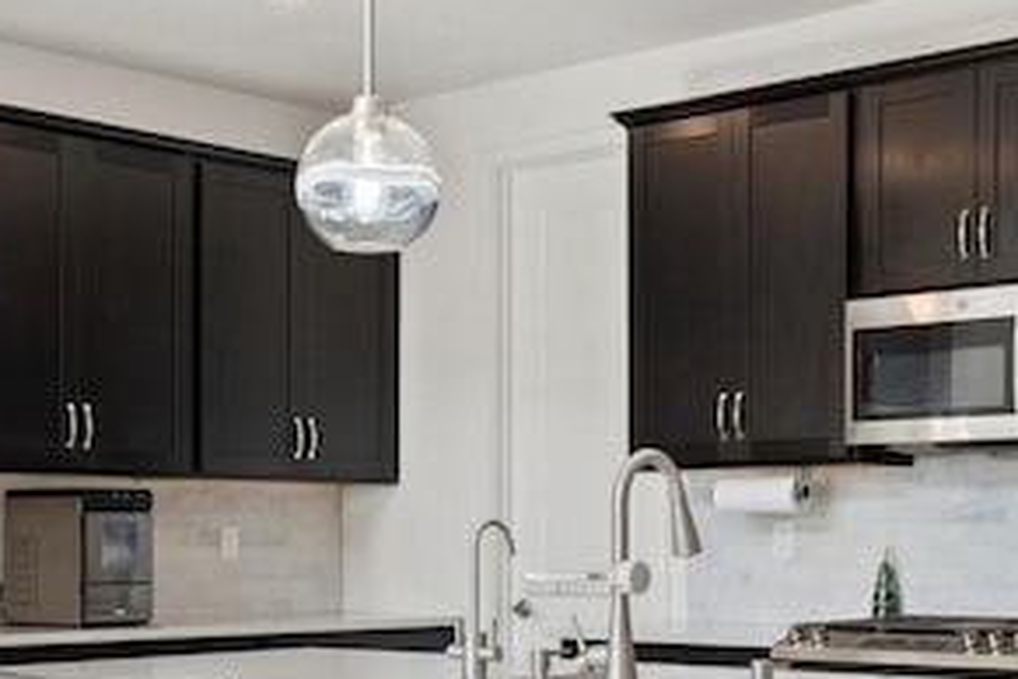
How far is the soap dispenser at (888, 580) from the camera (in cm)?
555.5
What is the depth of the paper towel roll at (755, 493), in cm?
568.8
